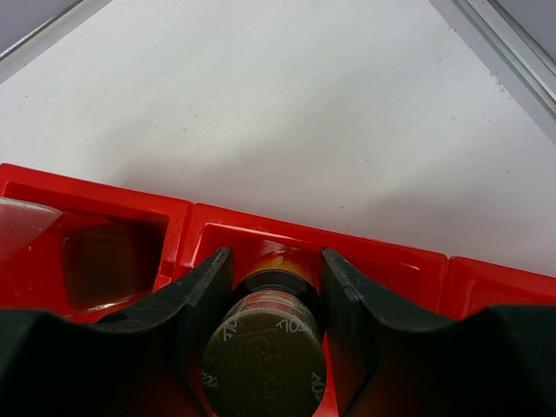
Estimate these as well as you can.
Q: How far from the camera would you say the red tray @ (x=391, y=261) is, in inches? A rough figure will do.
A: 6 in, roughly.
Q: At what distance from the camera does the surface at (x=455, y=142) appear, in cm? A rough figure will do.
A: Its depth is about 22 cm.
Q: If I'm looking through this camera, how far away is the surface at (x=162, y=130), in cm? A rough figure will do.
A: 26 cm from the camera.
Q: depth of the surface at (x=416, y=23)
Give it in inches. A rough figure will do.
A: I'd estimate 9 in.
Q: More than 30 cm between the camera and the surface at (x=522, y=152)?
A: No.
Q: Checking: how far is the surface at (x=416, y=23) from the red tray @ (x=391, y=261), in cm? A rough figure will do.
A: Around 18 cm, point to point.
